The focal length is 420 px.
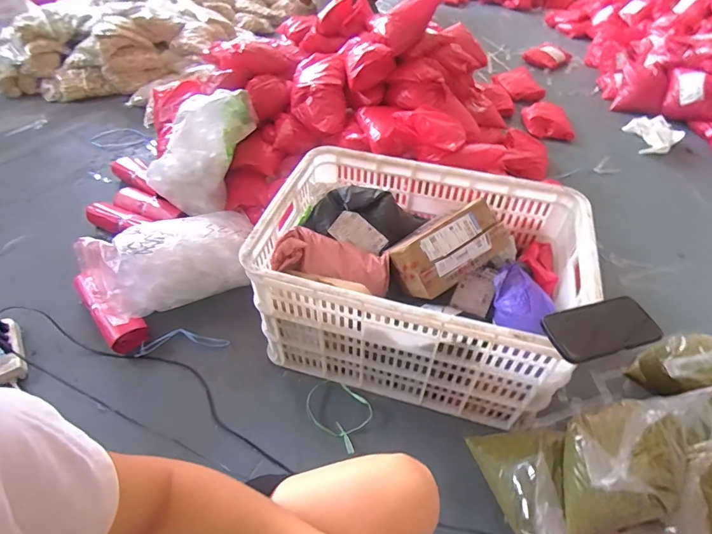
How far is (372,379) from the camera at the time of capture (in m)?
0.877

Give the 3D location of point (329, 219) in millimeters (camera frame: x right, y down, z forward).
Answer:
(-58, -104, 915)

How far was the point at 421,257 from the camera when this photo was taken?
31.10 inches

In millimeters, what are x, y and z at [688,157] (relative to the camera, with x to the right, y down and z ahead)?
(1221, -401, 1528)

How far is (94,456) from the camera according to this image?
280 mm

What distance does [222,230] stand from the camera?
0.986 meters

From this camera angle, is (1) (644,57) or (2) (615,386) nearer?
(2) (615,386)

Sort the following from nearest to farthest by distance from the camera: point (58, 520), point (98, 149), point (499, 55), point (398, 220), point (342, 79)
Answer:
point (58, 520), point (398, 220), point (342, 79), point (98, 149), point (499, 55)

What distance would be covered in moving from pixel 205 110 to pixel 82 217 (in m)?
0.477

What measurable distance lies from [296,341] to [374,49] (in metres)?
0.833

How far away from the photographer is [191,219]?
0.998 m

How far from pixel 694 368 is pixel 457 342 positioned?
51.6 cm

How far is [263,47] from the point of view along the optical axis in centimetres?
131.6

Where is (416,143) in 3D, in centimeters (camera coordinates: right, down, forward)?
(15.2, -31.3, 105.3)

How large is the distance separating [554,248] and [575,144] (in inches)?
33.40

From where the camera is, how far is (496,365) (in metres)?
0.709

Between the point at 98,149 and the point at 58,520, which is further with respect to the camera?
the point at 98,149

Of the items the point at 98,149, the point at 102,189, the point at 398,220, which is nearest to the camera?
the point at 398,220

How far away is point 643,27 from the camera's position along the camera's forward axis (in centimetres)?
200.7

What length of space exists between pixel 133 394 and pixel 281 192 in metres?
0.530

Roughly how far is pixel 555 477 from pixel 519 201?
0.542 m

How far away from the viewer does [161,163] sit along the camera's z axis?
1.102 metres
